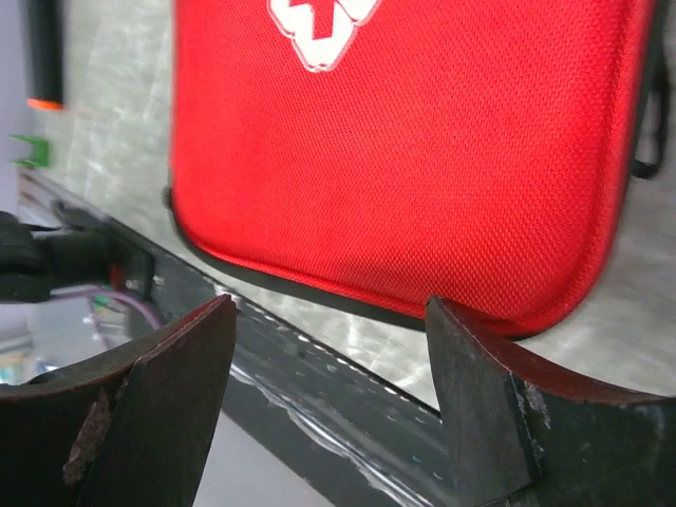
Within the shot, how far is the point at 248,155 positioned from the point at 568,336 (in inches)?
6.99

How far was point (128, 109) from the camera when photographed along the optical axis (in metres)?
0.420

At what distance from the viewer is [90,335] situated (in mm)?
561

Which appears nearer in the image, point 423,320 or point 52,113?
point 423,320

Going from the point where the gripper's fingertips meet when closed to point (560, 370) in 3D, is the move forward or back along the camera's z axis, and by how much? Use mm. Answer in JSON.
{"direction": "back", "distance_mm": 68}

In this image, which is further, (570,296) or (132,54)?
(132,54)

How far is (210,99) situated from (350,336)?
17.3 cm

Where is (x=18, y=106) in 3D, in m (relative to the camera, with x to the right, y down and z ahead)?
(-0.483, -0.214, 0.606)

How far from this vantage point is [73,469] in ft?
0.207

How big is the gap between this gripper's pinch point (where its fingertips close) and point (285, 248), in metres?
0.047

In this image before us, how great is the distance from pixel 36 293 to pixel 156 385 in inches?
16.63

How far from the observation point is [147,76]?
391 millimetres

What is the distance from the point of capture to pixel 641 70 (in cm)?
11.2

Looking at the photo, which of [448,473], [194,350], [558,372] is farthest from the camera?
[448,473]

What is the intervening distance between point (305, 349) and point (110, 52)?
0.369 metres

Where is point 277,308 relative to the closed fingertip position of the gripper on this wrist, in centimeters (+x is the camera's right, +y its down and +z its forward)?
(-4.9, 2.7, 18.0)

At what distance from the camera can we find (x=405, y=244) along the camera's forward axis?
15.4 cm

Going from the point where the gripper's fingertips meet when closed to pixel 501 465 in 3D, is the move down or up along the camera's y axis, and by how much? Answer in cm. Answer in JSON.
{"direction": "down", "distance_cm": 2.2}

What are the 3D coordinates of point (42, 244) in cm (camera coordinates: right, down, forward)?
(-31.0, -0.7, 42.0)

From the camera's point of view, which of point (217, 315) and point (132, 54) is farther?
point (132, 54)

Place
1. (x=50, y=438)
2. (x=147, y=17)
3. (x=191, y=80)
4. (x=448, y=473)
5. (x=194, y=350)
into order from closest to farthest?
(x=50, y=438) < (x=194, y=350) < (x=191, y=80) < (x=448, y=473) < (x=147, y=17)

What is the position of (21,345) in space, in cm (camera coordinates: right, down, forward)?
(-55.4, 16.1, 70.1)

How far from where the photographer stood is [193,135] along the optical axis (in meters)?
0.213

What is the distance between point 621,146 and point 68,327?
0.705 meters

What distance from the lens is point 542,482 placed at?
0.215ft

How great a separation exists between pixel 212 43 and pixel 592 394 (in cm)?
20.3

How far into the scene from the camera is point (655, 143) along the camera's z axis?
0.568 ft
